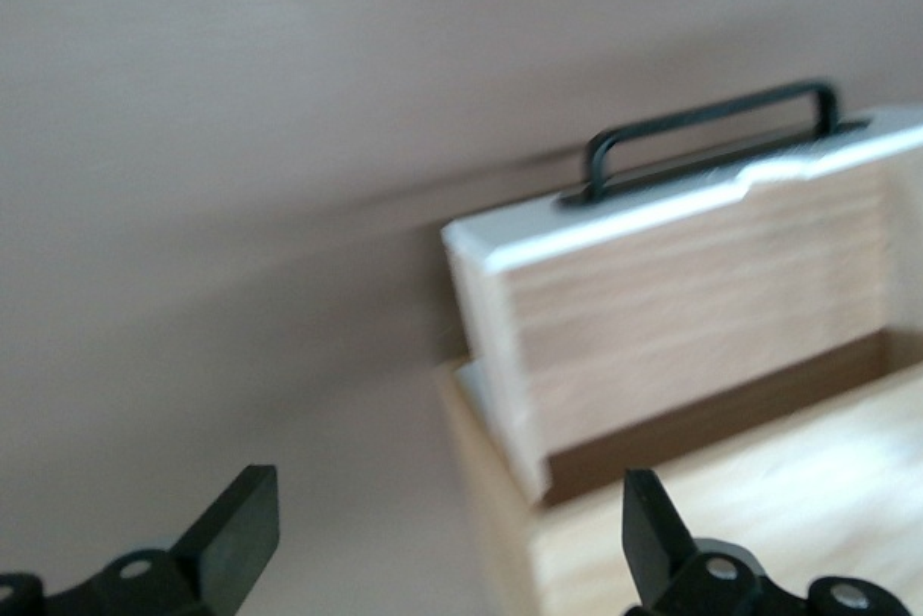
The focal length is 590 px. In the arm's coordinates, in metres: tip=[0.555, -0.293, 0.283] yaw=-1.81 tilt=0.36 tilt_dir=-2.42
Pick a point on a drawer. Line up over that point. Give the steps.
Drawer: pixel (697, 314)
Where the gripper would land: (356, 238)
Gap right in the image ≈ 0.211 m
Gap up in the image ≈ -0.044 m
Image right, in the arm's axes = (cos(yaw), sin(yaw)) = (cos(-1.81), sin(-1.81)) = (-0.237, -0.972)
Image up, in the arm's axes = (-sin(yaw), cos(yaw)) = (0.972, -0.237)
Move = gap right × image right + gap up × image up = 0.211 × (-0.237, -0.972) + (-0.044) × (0.972, -0.237) = (-0.093, -0.195) m
New position = tip + move = (0.555, -0.293) + (-0.093, -0.195) = (0.462, -0.488) m
Length of the move = √((-0.093)² + (-0.195)²) = 0.216 m
Already lined up (within 0.02 m)? 0.216 ≥ 0.02, so no
